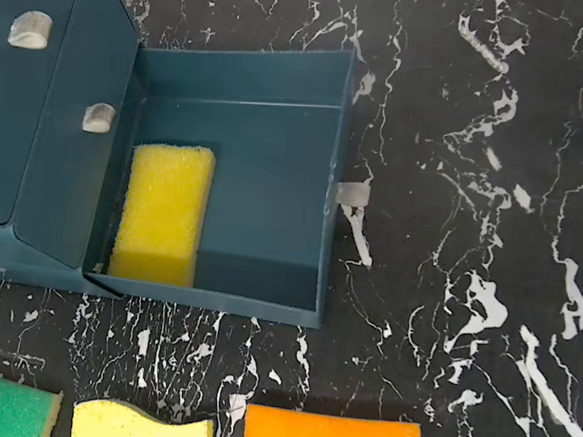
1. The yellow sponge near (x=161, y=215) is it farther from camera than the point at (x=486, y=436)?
yes
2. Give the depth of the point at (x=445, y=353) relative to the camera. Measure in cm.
33.9 cm
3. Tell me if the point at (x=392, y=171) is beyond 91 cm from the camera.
no
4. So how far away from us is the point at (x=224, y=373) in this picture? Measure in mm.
347 mm
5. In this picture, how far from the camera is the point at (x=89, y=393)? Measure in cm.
35.2 cm
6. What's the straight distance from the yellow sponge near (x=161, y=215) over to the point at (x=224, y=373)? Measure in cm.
13.0 cm
